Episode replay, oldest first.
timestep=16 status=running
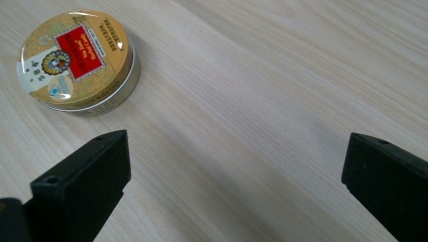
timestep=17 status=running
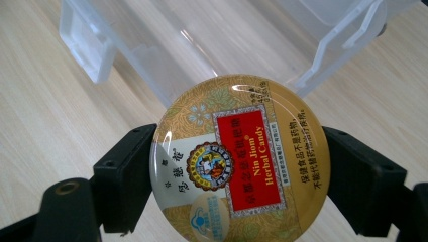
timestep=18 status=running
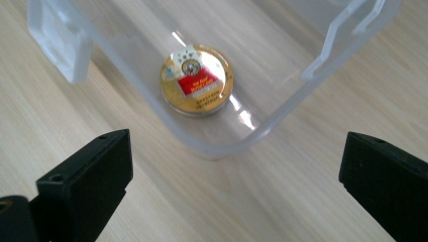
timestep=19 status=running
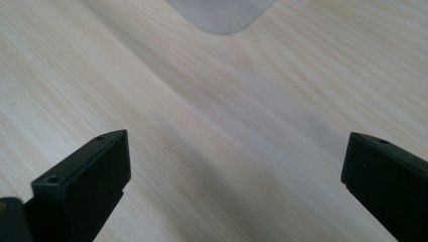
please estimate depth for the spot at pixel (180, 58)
about 0.151 m
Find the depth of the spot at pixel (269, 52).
about 0.156 m
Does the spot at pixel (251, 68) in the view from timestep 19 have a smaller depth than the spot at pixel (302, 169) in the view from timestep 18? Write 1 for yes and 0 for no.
1
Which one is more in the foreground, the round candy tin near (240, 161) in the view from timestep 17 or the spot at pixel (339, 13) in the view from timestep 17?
the round candy tin near (240, 161) in the view from timestep 17
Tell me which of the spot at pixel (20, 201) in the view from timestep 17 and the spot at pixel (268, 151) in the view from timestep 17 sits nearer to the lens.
the spot at pixel (268, 151) in the view from timestep 17
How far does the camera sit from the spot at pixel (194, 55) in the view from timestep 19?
about 0.153 m
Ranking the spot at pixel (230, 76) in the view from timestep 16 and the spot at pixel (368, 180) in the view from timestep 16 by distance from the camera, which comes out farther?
the spot at pixel (230, 76) in the view from timestep 16
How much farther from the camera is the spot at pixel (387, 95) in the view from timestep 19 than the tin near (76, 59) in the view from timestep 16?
0.021 m
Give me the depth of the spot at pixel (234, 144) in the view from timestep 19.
about 0.139 m
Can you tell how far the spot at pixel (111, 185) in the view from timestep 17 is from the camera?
about 0.064 m
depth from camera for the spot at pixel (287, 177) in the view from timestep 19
about 0.135 m
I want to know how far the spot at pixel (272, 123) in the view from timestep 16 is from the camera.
about 0.142 m
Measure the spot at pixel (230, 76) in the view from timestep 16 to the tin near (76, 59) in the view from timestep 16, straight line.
about 0.097 m
